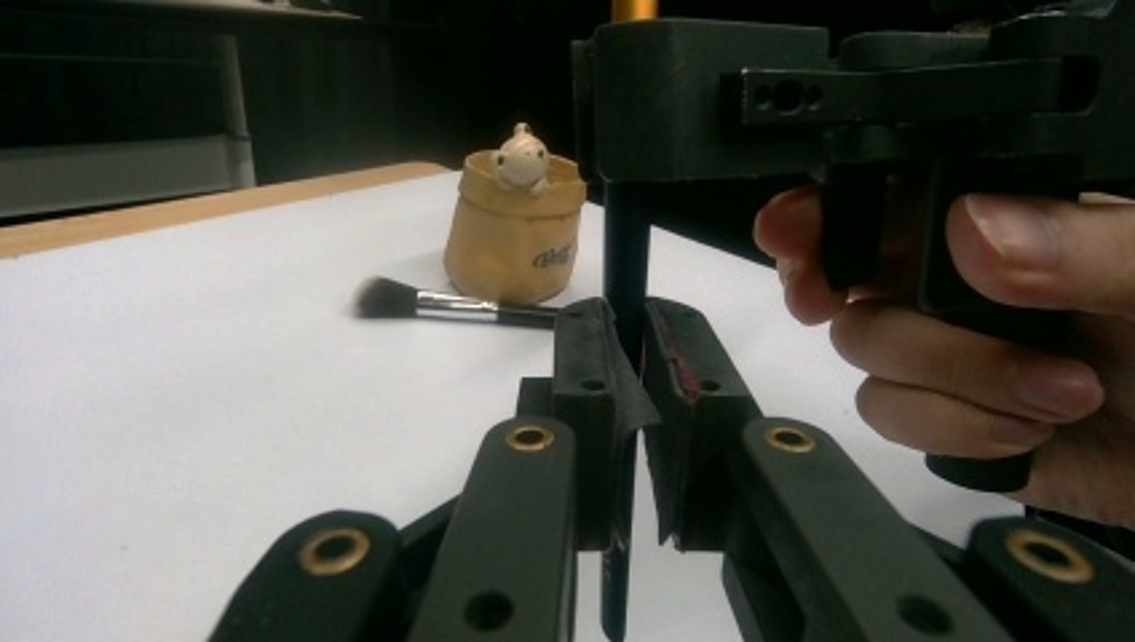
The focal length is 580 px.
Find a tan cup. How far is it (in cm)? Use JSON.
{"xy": [515, 234], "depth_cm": 32.8}
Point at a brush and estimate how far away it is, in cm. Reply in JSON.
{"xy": [392, 300], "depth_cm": 32.2}
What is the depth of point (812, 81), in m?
0.094
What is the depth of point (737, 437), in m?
0.072
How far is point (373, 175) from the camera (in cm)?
59.8
